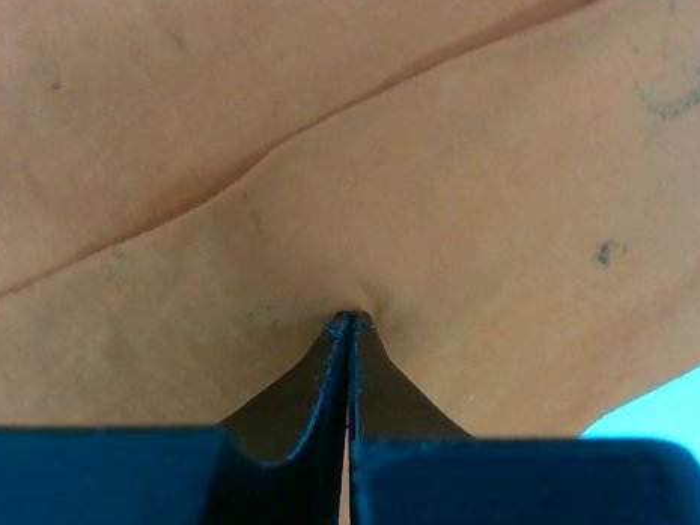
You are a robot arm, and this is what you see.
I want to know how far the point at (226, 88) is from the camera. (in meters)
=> 0.132 m
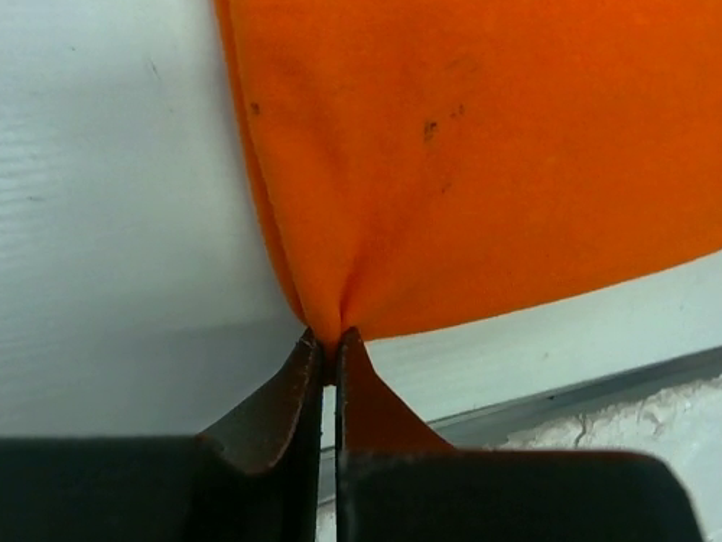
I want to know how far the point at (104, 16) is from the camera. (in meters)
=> 0.110 m
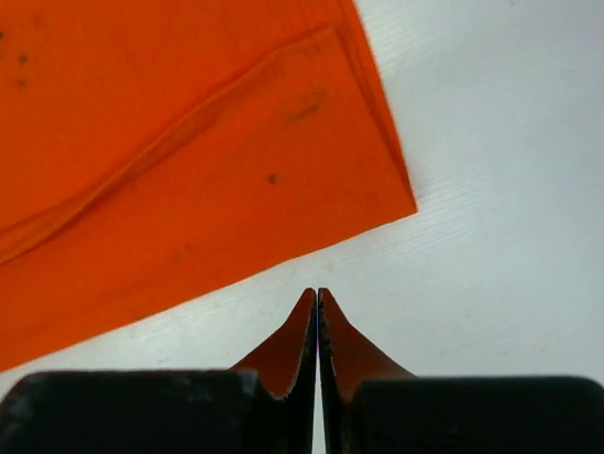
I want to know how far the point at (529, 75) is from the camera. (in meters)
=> 0.258 m
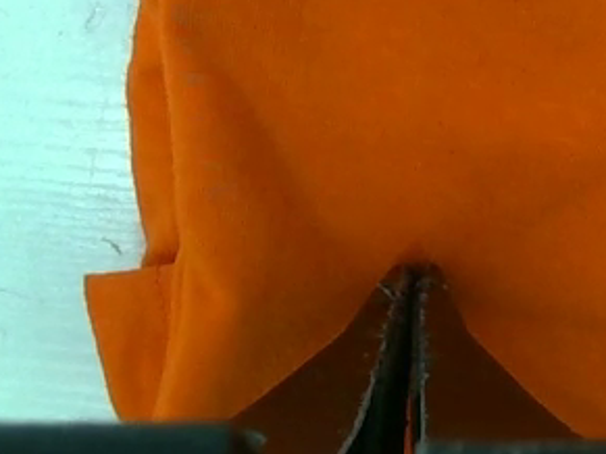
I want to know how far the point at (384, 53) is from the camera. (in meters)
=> 0.128 m
